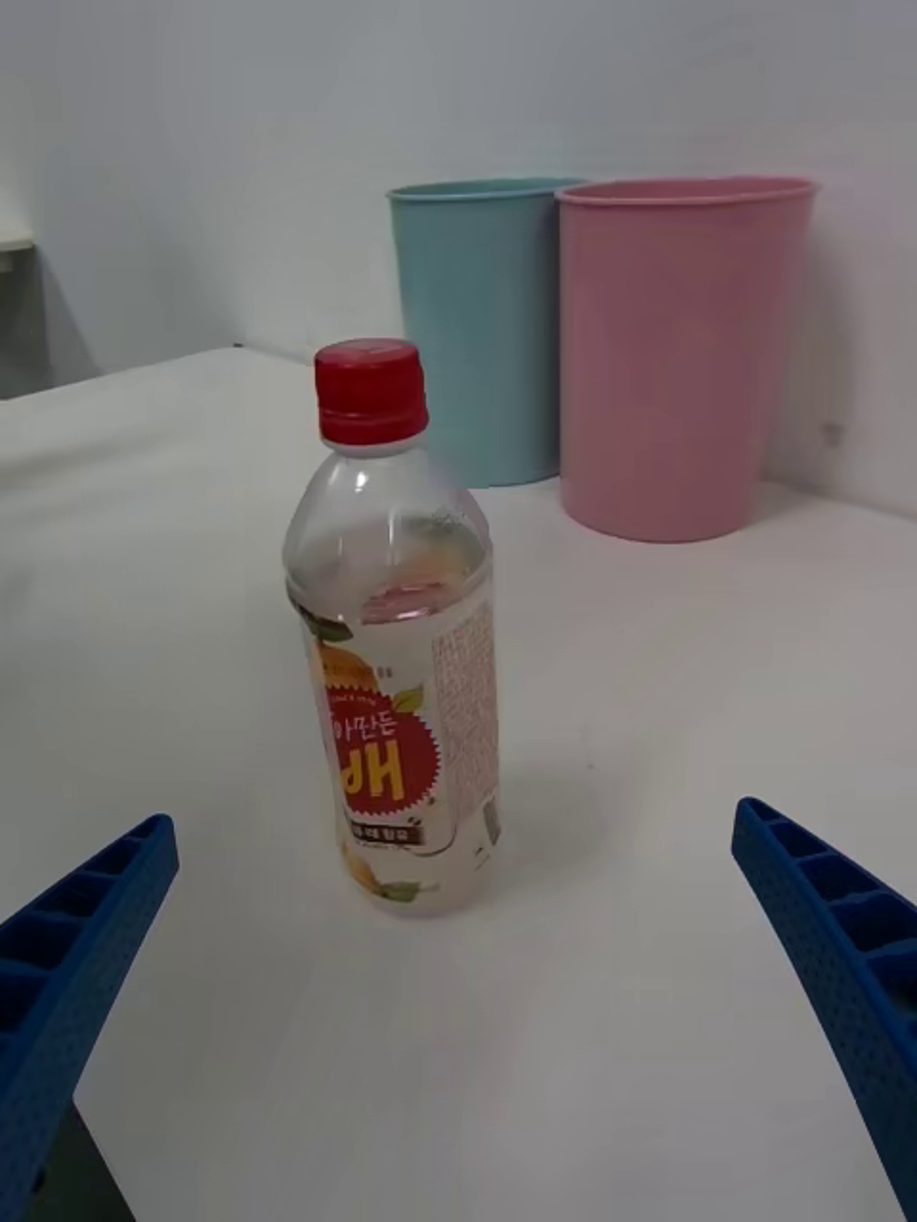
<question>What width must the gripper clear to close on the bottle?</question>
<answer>61 mm</answer>
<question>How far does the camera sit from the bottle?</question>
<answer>224 mm</answer>
